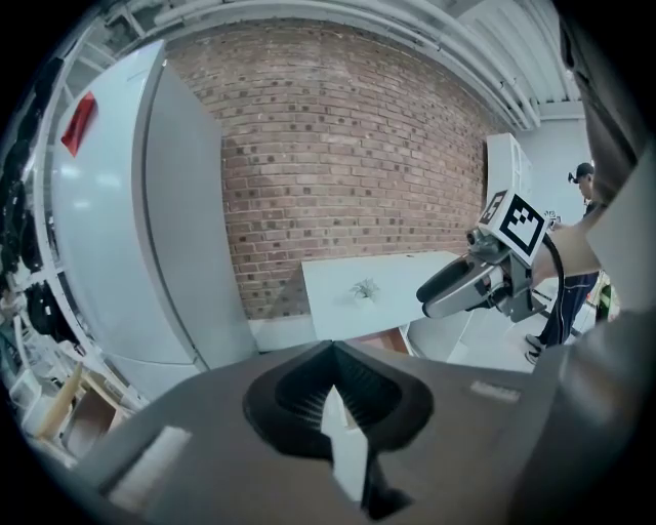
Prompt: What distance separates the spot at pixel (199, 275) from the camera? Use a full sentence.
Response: In camera coordinates, the spot at pixel (199, 275) has a depth of 43.3 cm.

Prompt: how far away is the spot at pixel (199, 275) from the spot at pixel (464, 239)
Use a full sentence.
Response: Going straight from the spot at pixel (464, 239) to the spot at pixel (199, 275) covers 190.0 cm.

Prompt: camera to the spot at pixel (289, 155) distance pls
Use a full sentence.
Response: The camera is separated from the spot at pixel (289, 155) by 69.6 cm.

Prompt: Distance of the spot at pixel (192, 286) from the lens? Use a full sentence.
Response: The distance between the lens and the spot at pixel (192, 286) is 38.4 cm.

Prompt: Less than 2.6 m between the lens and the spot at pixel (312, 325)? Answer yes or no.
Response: yes

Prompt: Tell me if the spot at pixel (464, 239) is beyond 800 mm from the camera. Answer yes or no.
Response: yes

